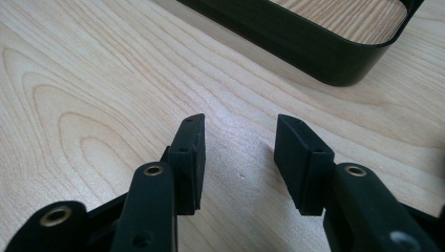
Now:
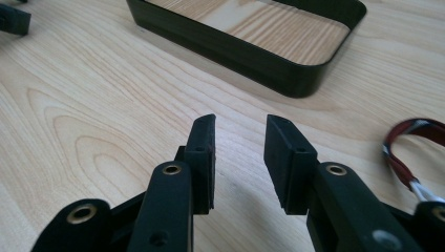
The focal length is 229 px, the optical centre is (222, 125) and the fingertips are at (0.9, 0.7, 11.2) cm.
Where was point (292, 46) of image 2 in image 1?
[334, 21]
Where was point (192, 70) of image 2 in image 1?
[208, 42]
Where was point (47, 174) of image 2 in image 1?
[20, 158]
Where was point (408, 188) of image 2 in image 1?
out of view
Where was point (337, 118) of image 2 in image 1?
[387, 115]
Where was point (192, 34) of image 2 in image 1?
out of view
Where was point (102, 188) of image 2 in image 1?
[88, 181]
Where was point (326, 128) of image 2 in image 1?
[373, 127]
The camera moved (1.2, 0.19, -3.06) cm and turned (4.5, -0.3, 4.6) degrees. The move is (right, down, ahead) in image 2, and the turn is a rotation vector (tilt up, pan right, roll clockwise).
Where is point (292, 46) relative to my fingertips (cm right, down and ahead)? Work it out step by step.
In image 1: (334, 21)
Lens distortion: small
Without the rotation = (334, 21) rotated by (-4.5, 0.3, -4.6) degrees = (324, 33)
Disparity in x = 324 − 292 = 32 px
Pixels from centre = 324 − 222 = 102 px
Depth = (focal length × move right − pixels from centre × move ahead) ÷ disparity = (229 × 1.2 − 102 × (-3.06)) ÷ 32 = (274.8 − (-312.12)) ÷ 32 = 586.92 ÷ 32 = 18.3 cm
Right of the camera = (x − centre x) × depth ÷ focal length = (292 − 222) × 18.3 ÷ 229 = 5.6 cm
Down from the camera = (y − centre y) × depth ÷ focal length = (46 − 125) × 18.3 ÷ 229 = -6.3 cm
From the fingertips = (right, down, depth) − fingertips = (5.6, -6.3, 18.3) − (0.9, 0.7, 11.2) = (4.7, -7.0, 7.1) cm
Would closing now pinch that exact spot? no
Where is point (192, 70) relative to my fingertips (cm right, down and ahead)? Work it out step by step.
In image 1: (208, 42)
Lens distortion: small
Without the rotation = (208, 42) rotated by (-4.5, 0.3, -4.6) degrees = (204, 63)
Disparity in x = 204 − 192 = 12 px
Pixels from centre = 204 − 222 = -18 px
Depth = (focal length × move right − pixels from centre × move ahead) ÷ disparity = (229 × 1.2 − (-18) × (-3.06)) ÷ 12 = (274.8 − 55.08) ÷ 12 = 219.72 ÷ 12 = 18.3 cm
Right of the camera = (x − centre x) × depth ÷ focal length = (192 − 222) × 18.3 ÷ 229 = -2.4 cm
Down from the camera = (y − centre y) × depth ÷ focal length = (70 − 125) × 18.3 ÷ 229 = -4.4 cm
From the fingertips = (right, down, depth) − fingertips = (-2.4, -4.4, 18.3) − (0.9, 0.7, 11.2) = (-3.3, -5.1, 7.1) cm
Would closing now pinch that exact spot? no
